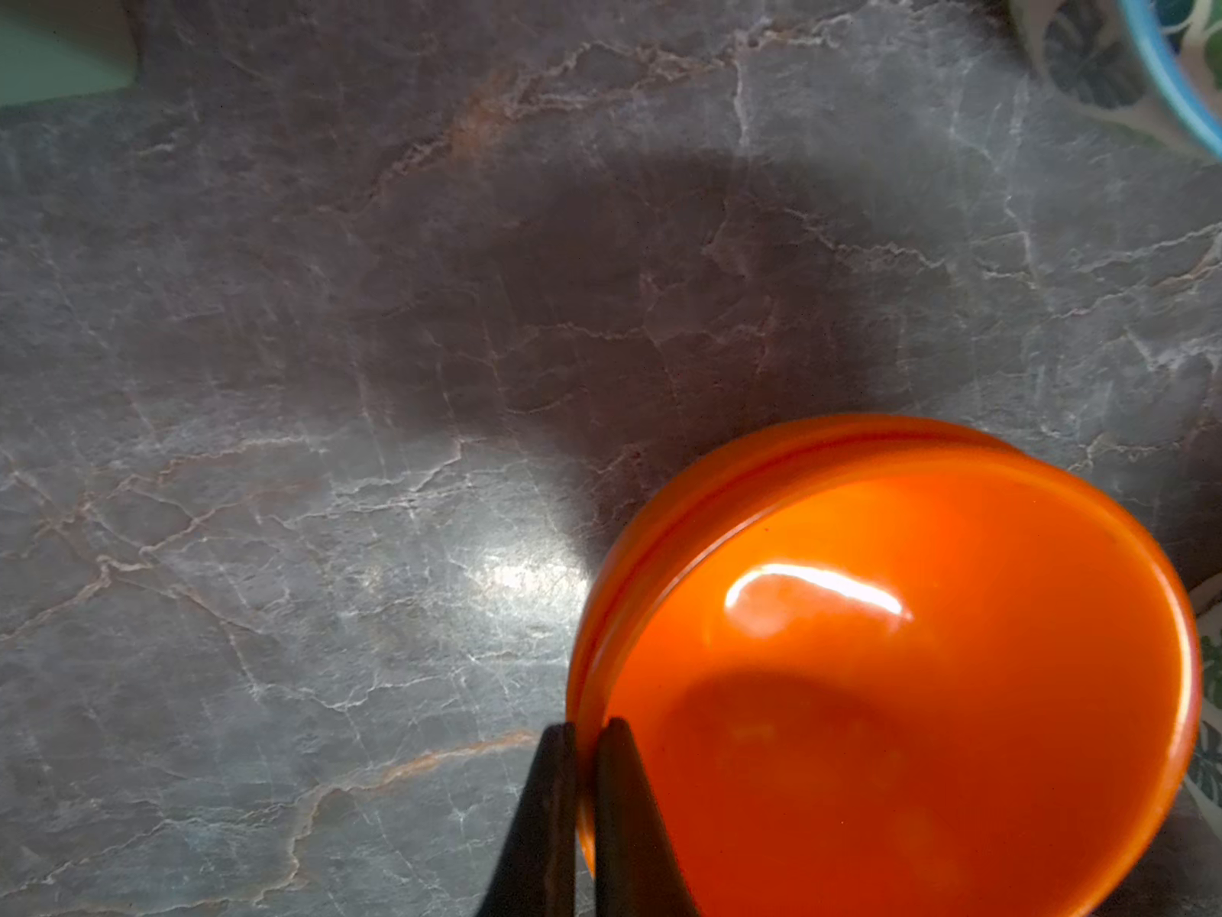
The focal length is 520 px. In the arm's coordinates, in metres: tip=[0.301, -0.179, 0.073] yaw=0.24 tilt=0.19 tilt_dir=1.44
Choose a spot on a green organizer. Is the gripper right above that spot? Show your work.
Green organizer: at (33, 52)
Where the gripper would land: (572, 569)
Gap right in the picture ≈ -0.100 m
Gap up in the picture ≈ 0.115 m
Picture right, in the arm's axes = (cos(yaw), sin(yaw)) = (cos(0.24), sin(0.24)) = (0.971, 0.238)
Picture up, in the arm's axes = (-sin(yaw), cos(yaw)) = (-0.238, 0.971)
Move = gap right · picture right + gap up · picture up = -0.100 · (0.971, 0.238) + 0.115 · (-0.238, 0.971) = (-0.124, 0.088) m
Goal = tip + move = (0.301, -0.179) + (-0.124, 0.088) = (0.177, -0.091) m
Length of the move = √((-0.124)² + 0.088²) = 0.152 m
Lined up (within 0.02 m)? 0.152 ≥ 0.02, so no
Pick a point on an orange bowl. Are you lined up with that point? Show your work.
Orange bowl: at (889, 641)
Where the gripper would land: (572, 569)
Gap right in the picture ≈ 0.078 m
Gap up in the picture ≈ -0.003 m
Picture right, in the arm's axes = (cos(yaw), sin(yaw)) = (cos(0.24), sin(0.24)) = (0.971, 0.238)
Picture up, in the arm's axes = (-sin(yaw), cos(yaw)) = (-0.238, 0.971)
Move = gap right · picture right + gap up · picture up = 0.078 · (0.971, 0.238) + (-0.003) · (-0.238, 0.971) = (0.076, 0.016) m
Goal = tip + move = (0.301, -0.179) + (0.076, 0.016) = (0.377, -0.163) m
Length of the move = √(0.076² + 0.016²) = 0.078 m
Lined up (within 0.02 m)? 0.078 ≥ 0.02, so no
